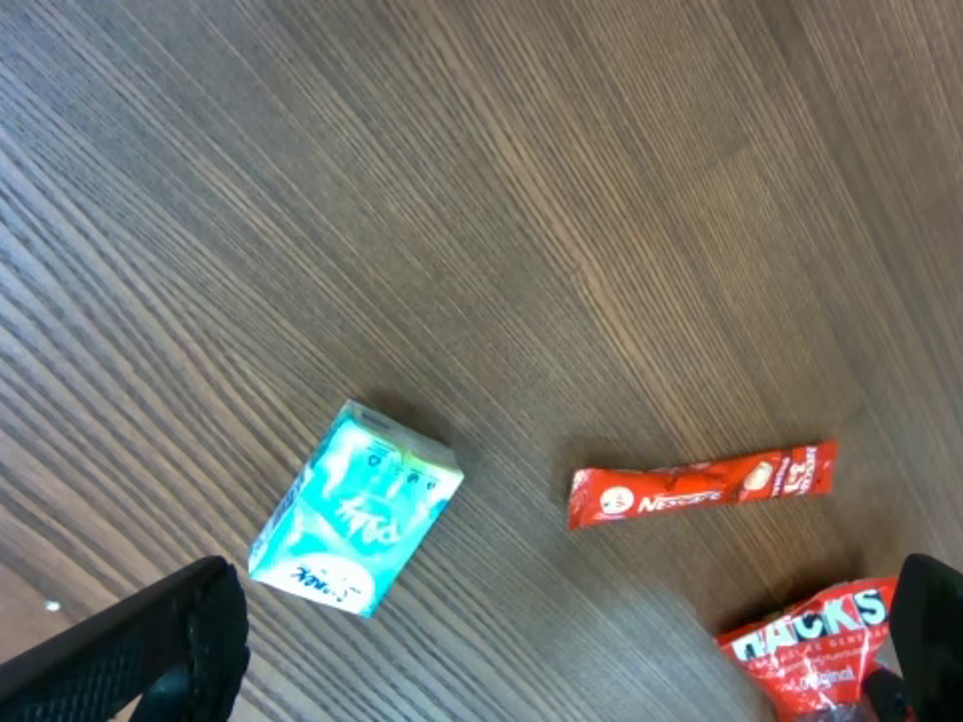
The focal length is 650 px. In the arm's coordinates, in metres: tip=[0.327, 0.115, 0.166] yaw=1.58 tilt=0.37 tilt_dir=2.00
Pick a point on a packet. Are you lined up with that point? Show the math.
Packet: at (614, 494)
Going straight down, the gripper lands at: (413, 317)
Gap right in the picture ≈ 0.083 m
Gap up in the picture ≈ -0.087 m
Picture right, in the arm's axes = (cos(yaw), sin(yaw)) = (cos(1.58), sin(1.58)) = (-0.009, 1.000)
Picture up, in the arm's axes = (-sin(yaw), cos(yaw)) = (-1.000, -0.009)
Move = gap right × picture right + gap up × picture up = 0.083 × (-0.009, 1.000) + (-0.087) × (-1.000, -0.009) = (0.086, 0.084) m
Target = tip + move = (0.327, 0.115) + (0.086, 0.084) = (0.413, 0.199) m
Length of the move = √(0.086² + 0.084²) = 0.120 m
Lined up (within 0.02 m)? 0.120 ≥ 0.02, so no
